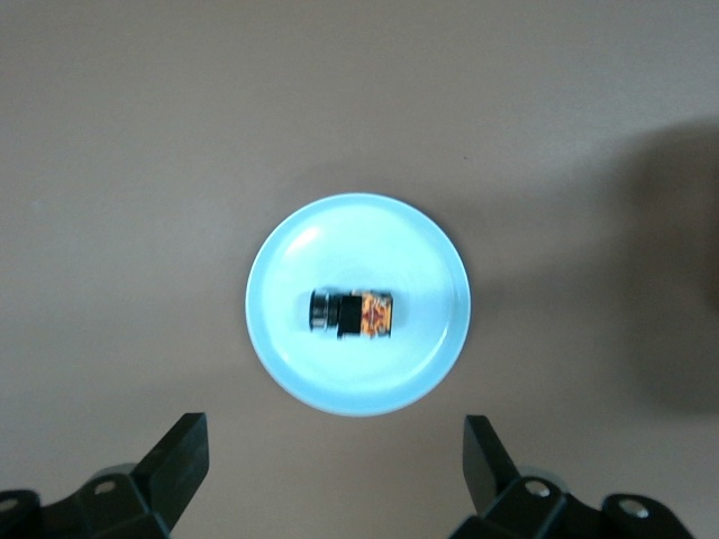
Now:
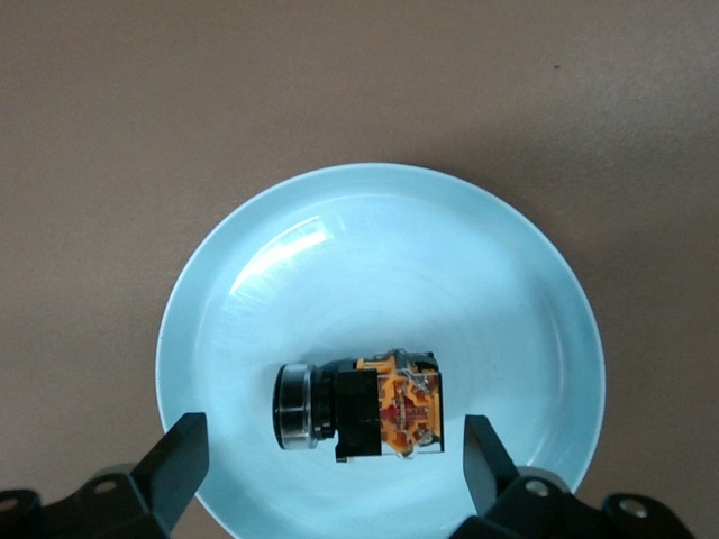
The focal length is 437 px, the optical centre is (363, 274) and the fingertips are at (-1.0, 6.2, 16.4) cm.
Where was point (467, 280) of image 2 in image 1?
[410, 256]
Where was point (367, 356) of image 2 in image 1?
[356, 291]
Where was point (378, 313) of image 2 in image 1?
[364, 269]
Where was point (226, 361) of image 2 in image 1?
[283, 286]
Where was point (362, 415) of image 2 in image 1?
[353, 315]
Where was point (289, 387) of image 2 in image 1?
[318, 300]
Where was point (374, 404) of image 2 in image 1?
[359, 311]
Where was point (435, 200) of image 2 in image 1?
[398, 215]
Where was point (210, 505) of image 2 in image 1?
[268, 361]
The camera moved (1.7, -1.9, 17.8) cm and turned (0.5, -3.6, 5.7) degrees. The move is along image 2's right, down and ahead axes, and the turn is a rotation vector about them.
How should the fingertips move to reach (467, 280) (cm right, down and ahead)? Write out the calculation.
Match in image 1: (410, 256)
Lens distortion: small
Without the rotation = (410, 256) rotated by (-0.5, 3.6, -5.7) degrees = (436, 254)
Parallax in x = 436 - 467 = -31 px
Pixels from centre = 436 - 363 = 73 px
Depth = (focal length × move right - pixels from centre × move ahead) / parallax = (437 × 1.7 - 73 × 17.8) / (-31) = (742.9 - 1299.4) / (-31) = -556.5 / (-31) = 18.0 cm
Right of the camera = (x - centre x) × depth / focal length = (467 - 363) × 18.0 / 437 = 4.3 cm
Down from the camera = (y - centre y) × depth / focal length = (280 - 274) × 18.0 / 437 = 0.2 cm
From the fingertips = (right, down, depth) - fingertips = (4.3, 0.2, 18.0) - (-1.0, 6.2, 16.4) = (5.3, -6.0, 1.6) cm
Would the fingertips close on that exact spot? no
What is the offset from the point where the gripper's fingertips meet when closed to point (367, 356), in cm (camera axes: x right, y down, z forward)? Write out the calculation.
Match in image 1: (356, 291)
Lens distortion: small
Without the rotation = (356, 291) rotated by (-0.5, 3.6, -5.7) degrees = (385, 294)
Parallax in y = 294 - 356 = -62 px
Pixels from centre = 294 - 274 = 20 px
Depth = (focal length × move down - pixels from centre × move ahead) / parallax = (437 × (-1.9) - 20 × 17.8) / (-62) = (-830.3 - 356) / (-62) = -1186.3 / (-62) = 19.1 cm
Right of the camera = (x - centre x) × depth / focal length = (367 - 363) × 19.1 / 437 = 0.2 cm
Down from the camera = (y - centre y) × depth / focal length = (356 - 274) × 19.1 / 437 = 3.6 cm
From the fingertips = (right, down, depth) - fingertips = (0.2, 3.6, 19.1) - (-1.0, 6.2, 16.4) = (1.2, -2.6, 2.7) cm
Would the fingertips close on that exact spot? no
